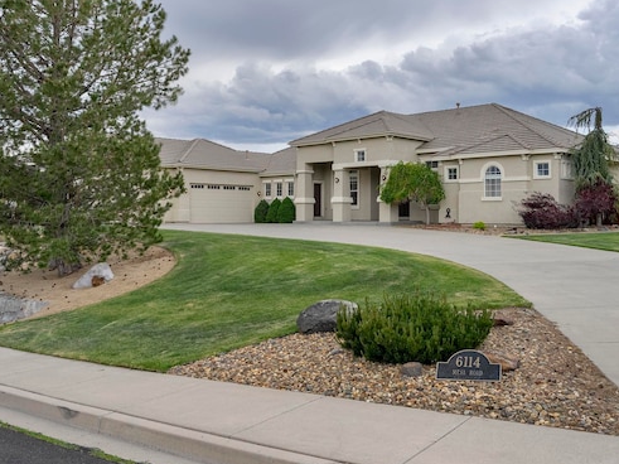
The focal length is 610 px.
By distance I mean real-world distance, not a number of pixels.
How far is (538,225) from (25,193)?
19936 millimetres

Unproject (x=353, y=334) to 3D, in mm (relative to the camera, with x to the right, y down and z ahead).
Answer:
(536, 1242, 7434)

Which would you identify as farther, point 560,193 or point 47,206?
point 560,193

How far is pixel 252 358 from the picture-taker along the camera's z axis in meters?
7.99

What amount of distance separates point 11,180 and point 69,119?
201cm

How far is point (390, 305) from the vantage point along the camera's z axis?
7659 mm

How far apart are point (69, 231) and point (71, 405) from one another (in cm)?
899

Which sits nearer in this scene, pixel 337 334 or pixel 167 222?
pixel 337 334

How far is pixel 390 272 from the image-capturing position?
42.7ft

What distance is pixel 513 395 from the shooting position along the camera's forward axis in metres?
5.87

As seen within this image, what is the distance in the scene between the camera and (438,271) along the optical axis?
13161 millimetres

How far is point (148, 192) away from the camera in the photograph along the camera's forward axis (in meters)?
16.0

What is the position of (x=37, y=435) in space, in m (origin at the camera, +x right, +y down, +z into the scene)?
(-2.66, 1.99, 6.11)

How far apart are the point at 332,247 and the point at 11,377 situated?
10.6 meters

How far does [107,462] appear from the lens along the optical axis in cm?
531

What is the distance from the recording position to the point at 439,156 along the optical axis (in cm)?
3074

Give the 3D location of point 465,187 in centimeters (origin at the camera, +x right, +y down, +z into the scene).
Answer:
(753, -215, 2929)

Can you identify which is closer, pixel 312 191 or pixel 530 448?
pixel 530 448

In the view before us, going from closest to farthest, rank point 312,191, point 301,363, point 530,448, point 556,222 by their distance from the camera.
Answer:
point 530,448
point 301,363
point 556,222
point 312,191

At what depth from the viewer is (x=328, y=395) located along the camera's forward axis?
6.52 metres

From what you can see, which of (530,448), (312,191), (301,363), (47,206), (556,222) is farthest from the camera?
(312,191)

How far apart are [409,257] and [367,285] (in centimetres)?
355

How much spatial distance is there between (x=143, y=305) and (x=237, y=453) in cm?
801
